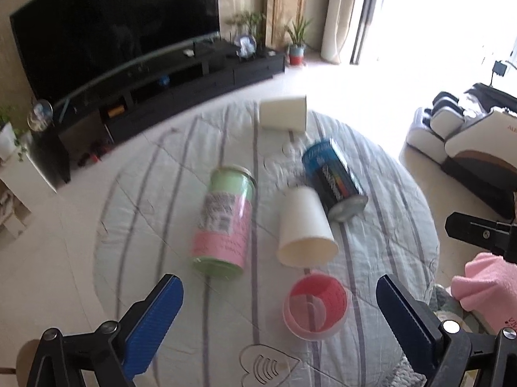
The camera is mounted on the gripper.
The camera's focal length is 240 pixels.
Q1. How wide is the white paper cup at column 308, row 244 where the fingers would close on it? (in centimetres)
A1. 6.1

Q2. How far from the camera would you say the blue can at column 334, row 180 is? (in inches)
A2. 12.6

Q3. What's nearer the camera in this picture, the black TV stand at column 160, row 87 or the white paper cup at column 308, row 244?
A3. white paper cup

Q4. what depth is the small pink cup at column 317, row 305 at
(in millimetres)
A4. 278

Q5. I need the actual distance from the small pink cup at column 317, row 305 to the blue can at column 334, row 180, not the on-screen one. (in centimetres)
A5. 16.5

